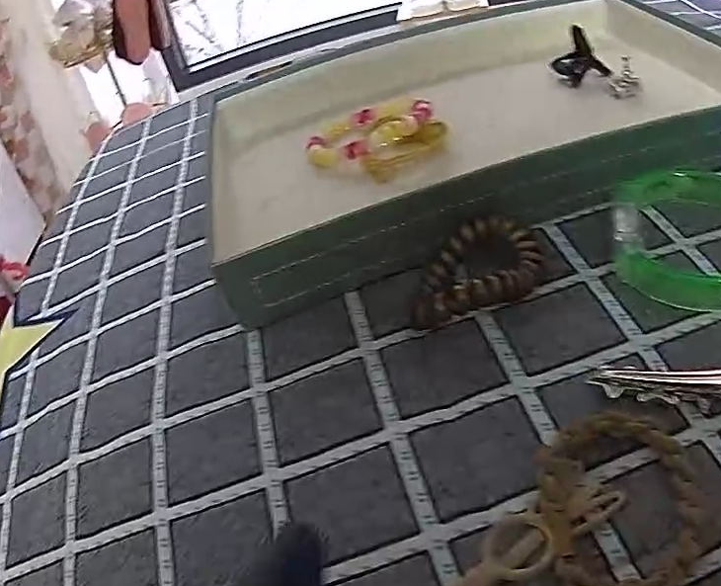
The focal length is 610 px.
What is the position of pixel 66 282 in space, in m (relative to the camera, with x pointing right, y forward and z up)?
(-0.176, 0.332, 0.011)

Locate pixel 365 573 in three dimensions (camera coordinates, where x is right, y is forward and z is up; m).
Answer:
(-0.001, 0.156, -0.076)

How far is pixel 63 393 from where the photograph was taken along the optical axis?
0.843 ft

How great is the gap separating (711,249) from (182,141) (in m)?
0.366

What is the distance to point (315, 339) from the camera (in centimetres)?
23.1

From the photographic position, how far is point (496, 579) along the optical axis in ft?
0.452

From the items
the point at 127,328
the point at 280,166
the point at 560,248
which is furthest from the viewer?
the point at 280,166

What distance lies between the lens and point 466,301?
0.698 ft

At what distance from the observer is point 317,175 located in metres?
0.323

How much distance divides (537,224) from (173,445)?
6.66 inches

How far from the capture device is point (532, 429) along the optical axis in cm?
17.4

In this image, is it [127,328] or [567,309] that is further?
[127,328]

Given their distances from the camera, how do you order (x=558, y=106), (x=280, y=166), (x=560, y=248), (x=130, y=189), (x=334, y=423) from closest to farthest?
(x=334, y=423) < (x=560, y=248) < (x=558, y=106) < (x=280, y=166) < (x=130, y=189)

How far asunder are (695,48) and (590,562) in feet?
1.053

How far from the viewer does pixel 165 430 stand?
21.9 cm

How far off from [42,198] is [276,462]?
6.283 ft

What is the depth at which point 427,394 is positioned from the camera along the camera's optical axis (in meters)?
0.195

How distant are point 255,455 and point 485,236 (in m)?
0.115

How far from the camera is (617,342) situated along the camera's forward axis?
189 millimetres

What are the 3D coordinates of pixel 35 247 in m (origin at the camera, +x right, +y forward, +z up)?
(-1.024, 1.700, 0.164)

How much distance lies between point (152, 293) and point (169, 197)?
0.321 ft

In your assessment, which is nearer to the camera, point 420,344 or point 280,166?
point 420,344

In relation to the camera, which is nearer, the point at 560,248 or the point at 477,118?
the point at 560,248
